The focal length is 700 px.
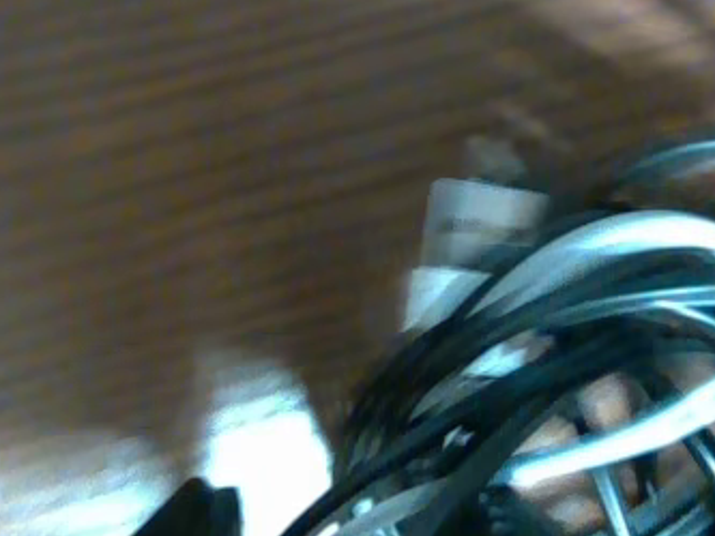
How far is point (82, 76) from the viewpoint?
9.5 cm

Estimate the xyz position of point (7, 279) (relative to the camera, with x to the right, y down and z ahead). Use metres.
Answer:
(-0.050, 0.002, 0.100)

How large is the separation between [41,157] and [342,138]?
4.3 cm

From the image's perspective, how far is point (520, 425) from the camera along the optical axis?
9.5 cm

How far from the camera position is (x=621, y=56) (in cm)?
10.9

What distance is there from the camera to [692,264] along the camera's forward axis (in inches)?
4.06

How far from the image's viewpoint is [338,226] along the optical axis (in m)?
0.107

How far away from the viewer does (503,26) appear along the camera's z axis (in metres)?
0.105

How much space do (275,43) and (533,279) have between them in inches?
1.98

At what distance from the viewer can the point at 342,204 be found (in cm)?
10.6

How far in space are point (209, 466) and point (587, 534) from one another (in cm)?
6.5

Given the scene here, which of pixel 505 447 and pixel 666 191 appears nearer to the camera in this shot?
pixel 505 447

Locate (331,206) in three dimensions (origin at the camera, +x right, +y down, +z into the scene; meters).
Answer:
(-0.004, -0.009, 0.106)

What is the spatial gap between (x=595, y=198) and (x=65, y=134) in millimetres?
82

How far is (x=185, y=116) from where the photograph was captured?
0.099 metres

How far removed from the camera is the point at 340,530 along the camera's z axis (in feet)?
0.327

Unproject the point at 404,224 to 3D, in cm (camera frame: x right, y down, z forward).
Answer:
(0.7, -0.7, 10.9)

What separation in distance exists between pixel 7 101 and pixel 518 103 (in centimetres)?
7.4

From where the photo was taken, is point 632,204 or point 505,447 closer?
point 505,447

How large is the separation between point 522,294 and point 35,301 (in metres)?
0.071
